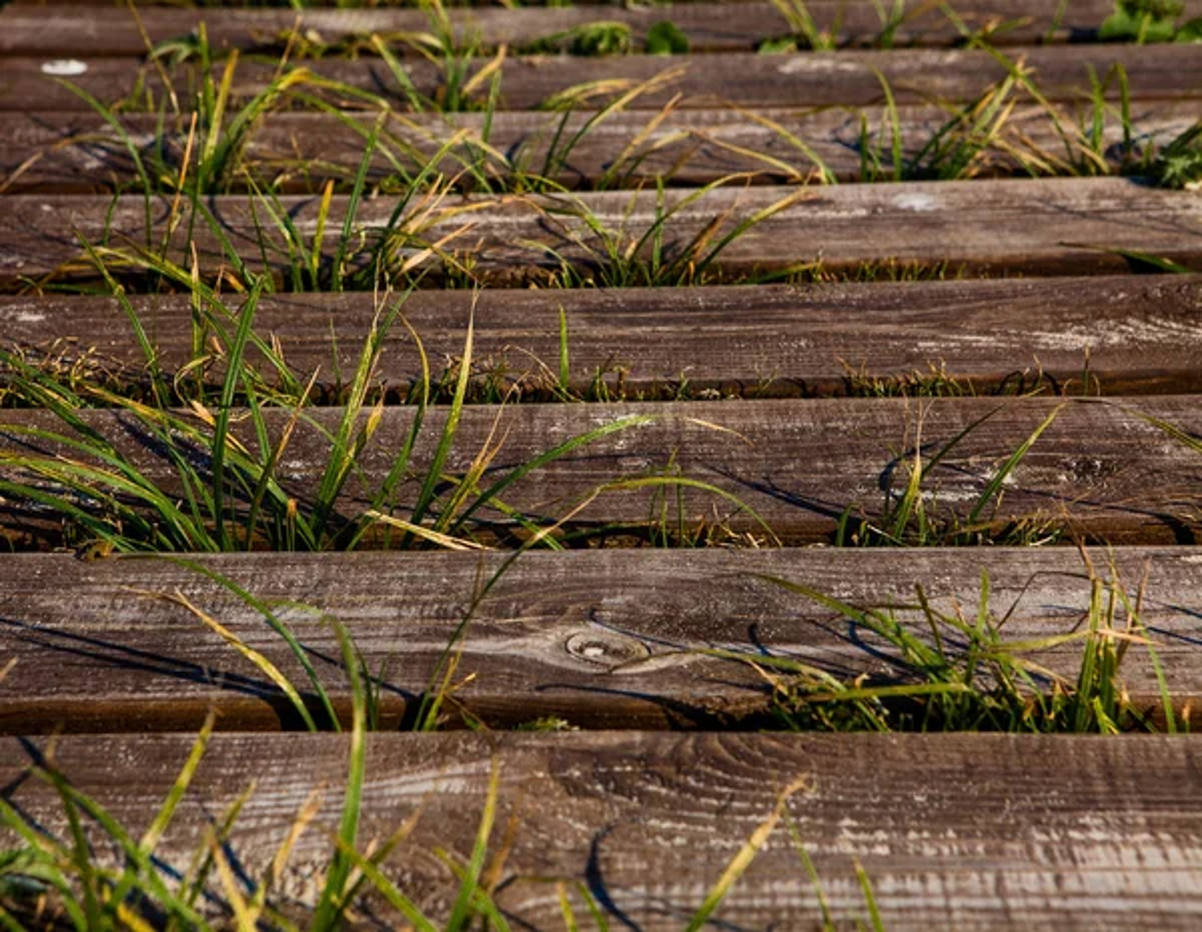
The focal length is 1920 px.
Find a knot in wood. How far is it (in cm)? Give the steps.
Pixel: (606, 648)
Edges: (565, 644), (650, 652)
Size in pixels = √((650 − 565)² + (652 − 644)²) = 85 px
Real size ≈ 4.5 cm
Distance from the camera = focal length × real size ÷ size in pixels = 1920 × 4.5 ÷ 85 = 101.6 cm
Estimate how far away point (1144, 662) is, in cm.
100.5
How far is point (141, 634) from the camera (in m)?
1.026
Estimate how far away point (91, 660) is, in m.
1.012
